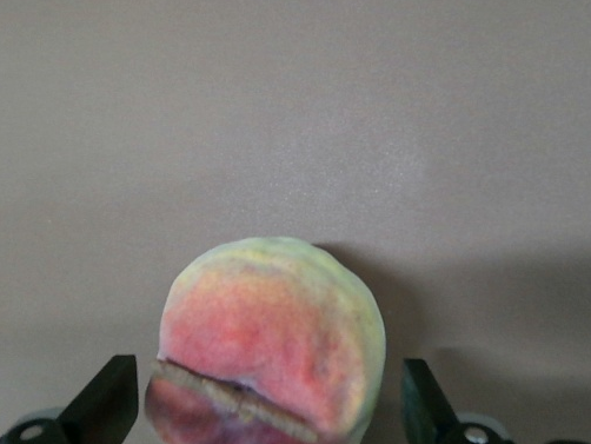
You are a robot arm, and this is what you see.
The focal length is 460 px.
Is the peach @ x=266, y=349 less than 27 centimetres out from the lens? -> Yes.
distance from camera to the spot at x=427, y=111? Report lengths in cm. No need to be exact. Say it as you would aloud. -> Eighteen centimetres.
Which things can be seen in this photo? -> A peach, two black gripper fingers, a plain grey surface
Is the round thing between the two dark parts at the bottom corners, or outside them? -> Between
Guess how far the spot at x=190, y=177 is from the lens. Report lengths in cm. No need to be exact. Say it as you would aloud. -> Twenty-two centimetres.
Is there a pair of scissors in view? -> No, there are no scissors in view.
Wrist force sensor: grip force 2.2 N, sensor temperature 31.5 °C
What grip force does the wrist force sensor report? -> 2.2 N
